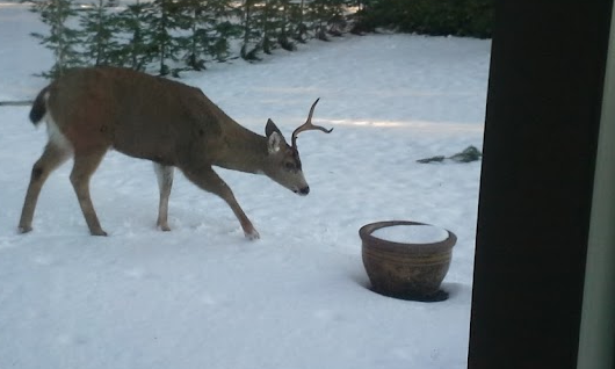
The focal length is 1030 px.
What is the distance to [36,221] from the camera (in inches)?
129

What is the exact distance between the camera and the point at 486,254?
1.70 feet

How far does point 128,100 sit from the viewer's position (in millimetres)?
3302

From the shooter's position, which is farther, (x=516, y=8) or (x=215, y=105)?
(x=215, y=105)

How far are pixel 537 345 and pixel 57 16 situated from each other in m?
2.33

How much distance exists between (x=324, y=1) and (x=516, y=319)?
2065mm

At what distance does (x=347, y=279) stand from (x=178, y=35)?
826 millimetres

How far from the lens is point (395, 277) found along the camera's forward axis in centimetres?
258

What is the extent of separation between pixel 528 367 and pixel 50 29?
265cm

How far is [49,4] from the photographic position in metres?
2.48

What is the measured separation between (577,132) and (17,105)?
338cm

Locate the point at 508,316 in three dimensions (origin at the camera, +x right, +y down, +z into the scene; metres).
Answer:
(0.10, 0.06, 0.52)

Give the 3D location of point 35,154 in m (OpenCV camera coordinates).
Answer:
(-0.96, -0.10, 3.55)

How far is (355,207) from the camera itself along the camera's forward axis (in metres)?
3.34

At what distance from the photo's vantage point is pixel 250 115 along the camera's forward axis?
11.3 feet

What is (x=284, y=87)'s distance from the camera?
3.30 meters

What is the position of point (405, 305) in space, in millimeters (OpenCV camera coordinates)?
(232, 289, 2504)

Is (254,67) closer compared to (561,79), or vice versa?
(561,79)

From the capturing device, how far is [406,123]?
354 cm

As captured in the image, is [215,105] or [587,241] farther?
[215,105]

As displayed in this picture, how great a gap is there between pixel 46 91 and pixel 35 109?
7cm
